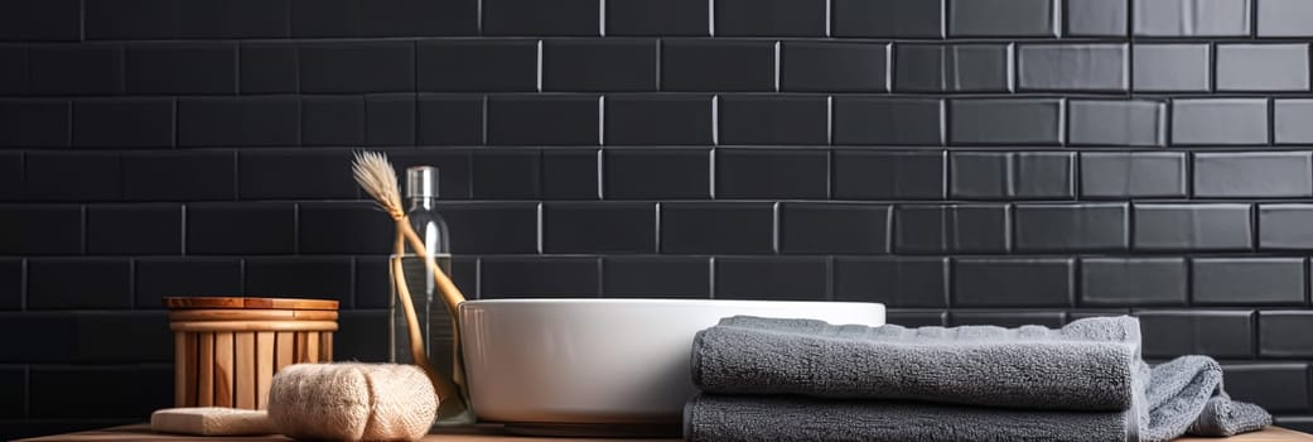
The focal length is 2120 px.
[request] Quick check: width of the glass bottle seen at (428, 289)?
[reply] roughly 0.06 m
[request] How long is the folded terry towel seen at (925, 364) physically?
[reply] roughly 0.37 m
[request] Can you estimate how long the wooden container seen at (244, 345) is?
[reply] roughly 0.16 m
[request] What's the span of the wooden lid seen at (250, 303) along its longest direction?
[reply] roughly 0.17 m
